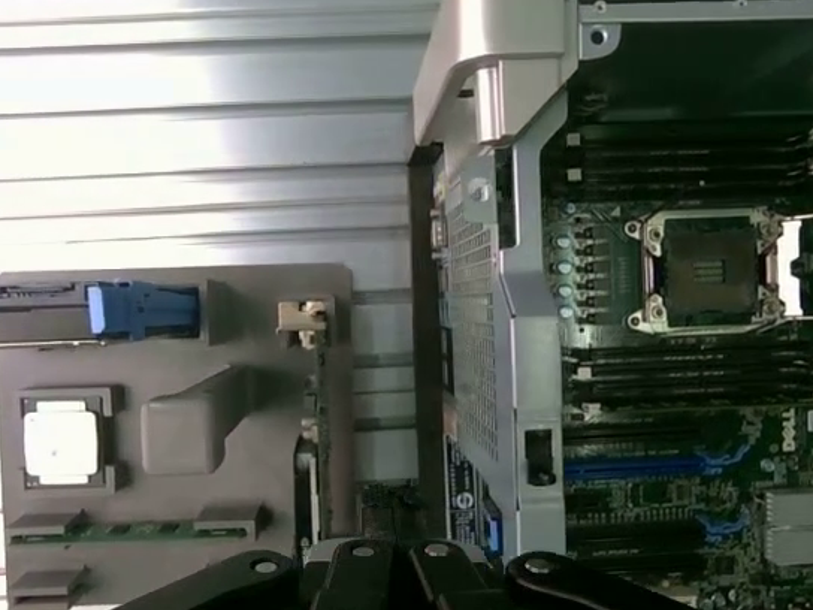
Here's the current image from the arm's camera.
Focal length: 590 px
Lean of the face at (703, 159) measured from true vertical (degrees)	88
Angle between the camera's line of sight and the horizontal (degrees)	85
